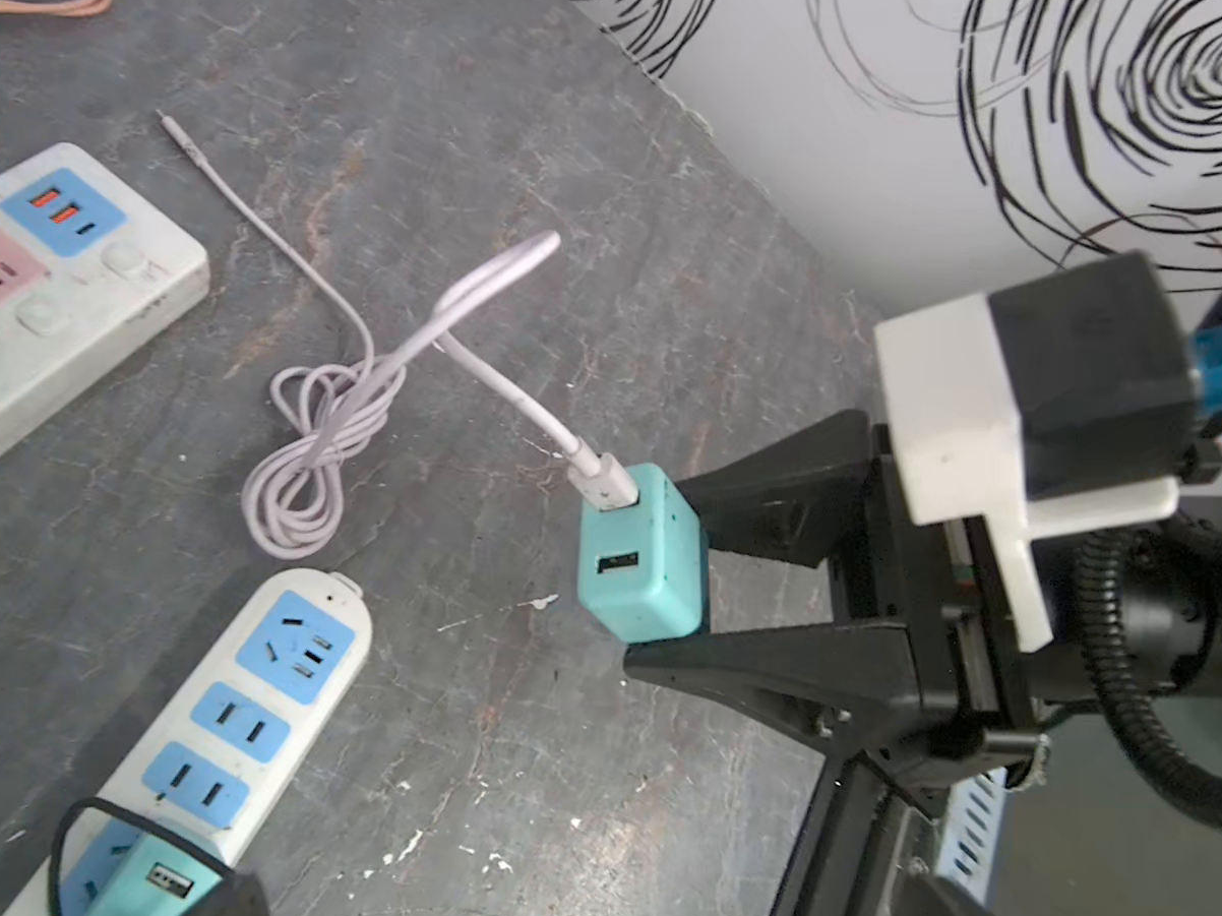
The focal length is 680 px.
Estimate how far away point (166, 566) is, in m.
0.295
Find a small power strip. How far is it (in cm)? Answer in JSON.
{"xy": [219, 754], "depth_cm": 25.4}
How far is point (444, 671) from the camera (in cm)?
33.0
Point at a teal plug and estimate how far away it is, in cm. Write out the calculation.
Position in the image: (645, 555)
Edges: (642, 465), (642, 642)
Apparent span = 642 − 465 = 177 px
Actual span ≈ 4.8 cm
Distance from the camera = focal length × actual span / apparent span = 680 × 4.8 / 177 = 18.4 cm
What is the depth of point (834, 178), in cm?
60.6
